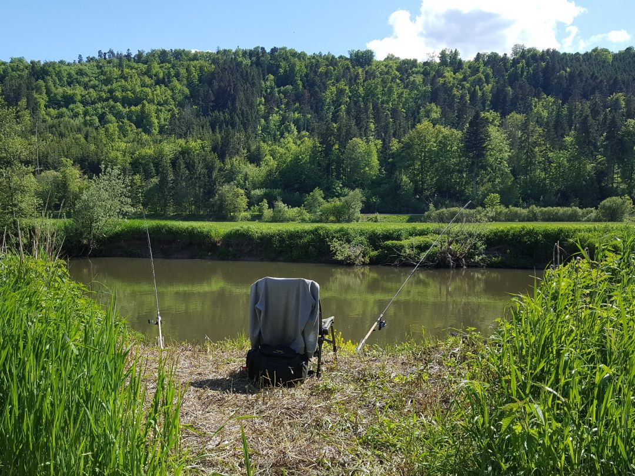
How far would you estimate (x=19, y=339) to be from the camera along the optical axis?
284cm

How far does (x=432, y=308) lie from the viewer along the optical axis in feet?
48.6

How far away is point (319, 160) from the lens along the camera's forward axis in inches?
2566

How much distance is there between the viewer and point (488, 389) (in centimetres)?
347

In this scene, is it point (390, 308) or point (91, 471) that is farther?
point (390, 308)

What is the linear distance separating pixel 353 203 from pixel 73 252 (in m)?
19.4

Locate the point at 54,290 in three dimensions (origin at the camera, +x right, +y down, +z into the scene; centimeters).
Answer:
(-208, 41, 400)

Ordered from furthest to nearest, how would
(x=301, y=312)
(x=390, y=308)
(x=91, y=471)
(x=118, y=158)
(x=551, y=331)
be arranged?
(x=118, y=158), (x=390, y=308), (x=301, y=312), (x=551, y=331), (x=91, y=471)

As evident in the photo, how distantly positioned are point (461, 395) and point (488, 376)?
467 mm

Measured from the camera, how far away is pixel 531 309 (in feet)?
12.1

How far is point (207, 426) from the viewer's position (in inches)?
149

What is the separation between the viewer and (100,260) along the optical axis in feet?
90.6

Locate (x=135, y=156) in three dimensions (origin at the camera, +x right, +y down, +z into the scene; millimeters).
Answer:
(-23122, -10347, 64375)

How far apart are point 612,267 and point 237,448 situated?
3.27m

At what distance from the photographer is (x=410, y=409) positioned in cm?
419

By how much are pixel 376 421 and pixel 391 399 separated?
42cm

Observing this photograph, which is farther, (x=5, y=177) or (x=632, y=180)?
(x=632, y=180)

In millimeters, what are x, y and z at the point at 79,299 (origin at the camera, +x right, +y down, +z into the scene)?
(-2184, 564, 4652)

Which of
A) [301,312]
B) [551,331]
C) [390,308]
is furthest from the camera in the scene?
[390,308]

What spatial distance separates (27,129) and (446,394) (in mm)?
30306

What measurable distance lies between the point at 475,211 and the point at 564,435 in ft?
88.5

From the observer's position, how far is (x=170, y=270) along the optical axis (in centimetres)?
2442

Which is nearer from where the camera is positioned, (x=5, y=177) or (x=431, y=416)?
(x=431, y=416)
